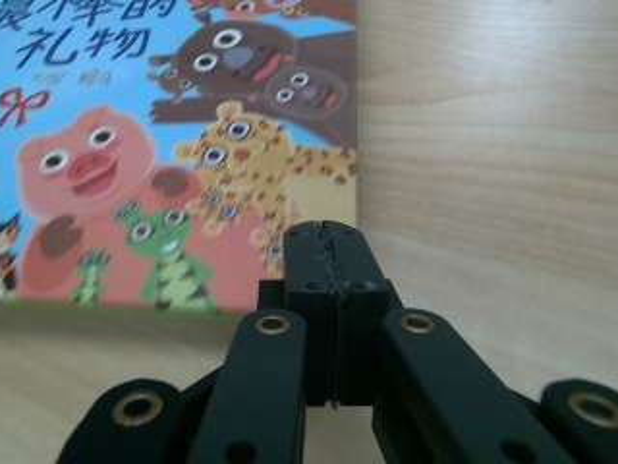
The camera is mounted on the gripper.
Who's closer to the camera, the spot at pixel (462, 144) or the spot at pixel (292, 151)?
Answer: spot at pixel (292, 151)
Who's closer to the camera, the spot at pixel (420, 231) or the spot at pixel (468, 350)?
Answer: spot at pixel (468, 350)
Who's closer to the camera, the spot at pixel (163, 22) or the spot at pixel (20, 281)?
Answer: spot at pixel (20, 281)
